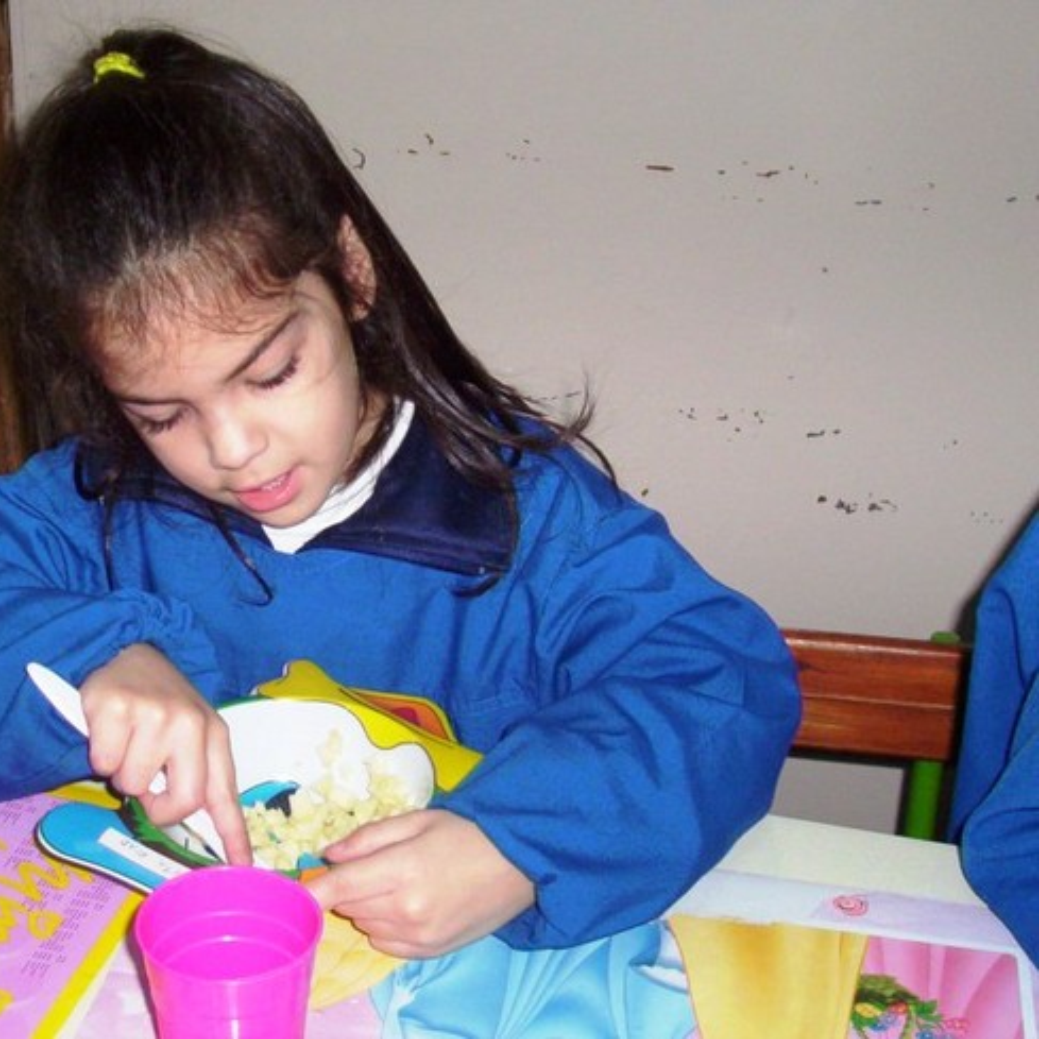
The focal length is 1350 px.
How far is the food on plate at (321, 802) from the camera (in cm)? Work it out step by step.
Edges: (253, 858), (400, 774)
Actual size: about 10.3 cm
Size in the image = sqrt((400 - 253)^2 + (858 - 774)^2) = 169 px
Distance from the camera = focal length * actual size / size in the image = 1350 * 10.3 / 169 = 82.3 cm
